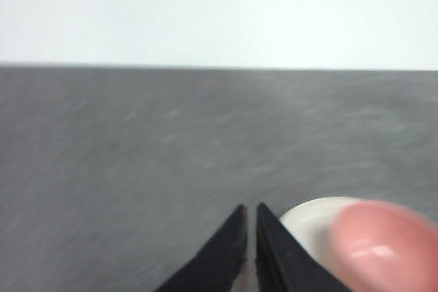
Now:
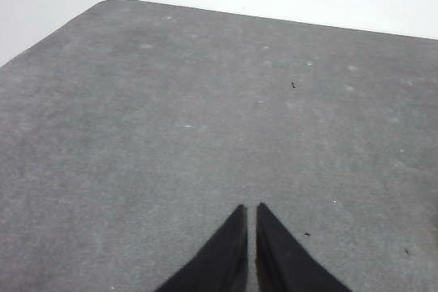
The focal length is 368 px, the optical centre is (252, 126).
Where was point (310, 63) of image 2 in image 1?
[130, 117]
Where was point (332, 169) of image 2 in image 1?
[150, 237]
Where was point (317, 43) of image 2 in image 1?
[138, 90]
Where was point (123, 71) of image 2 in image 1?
out of view
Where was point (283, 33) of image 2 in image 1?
[102, 83]
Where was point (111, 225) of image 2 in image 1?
out of view
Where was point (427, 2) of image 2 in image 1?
[233, 39]
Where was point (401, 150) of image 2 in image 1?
[212, 198]
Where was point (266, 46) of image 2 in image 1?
[84, 103]
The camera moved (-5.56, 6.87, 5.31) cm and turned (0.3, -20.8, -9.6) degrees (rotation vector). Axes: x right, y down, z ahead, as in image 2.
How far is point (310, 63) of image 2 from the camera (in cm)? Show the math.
In image 1: (130, 117)
Lens distortion: small
Corrected for the turn = (130, 117) rotated by (-0.3, 20.8, 9.6) degrees = (270, 111)
Disparity in y = 111 − 63 = 48 px
Pixels from centre = 111 − 126 = -15 px
Depth = (focal length × move down − pixels from centre × move ahead) ÷ disparity = (368 × 6.87 − (-15) × 5.31) ÷ 48 = (2528.16 − (-79.65)) ÷ 48 = 2607.81 ÷ 48 = 54.3 cm
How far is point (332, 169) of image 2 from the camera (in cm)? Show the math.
In image 1: (150, 237)
Lens distortion: small
Corrected for the turn = (150, 237) rotated by (-0.3, 20.8, 9.6) degrees = (269, 228)
Disparity in x = 269 − 332 = -63 px
Pixels from centre = 269 − 252 = 17 px
Depth = (focal length × move right − pixels from centre × move ahead) ÷ disparity = (368 × (-5.56) − 17 × 5.31) ÷ (-63) = (-2046.08 − 90.27) ÷ (-63) = -2136.35 ÷ (-63) = 33.9 cm
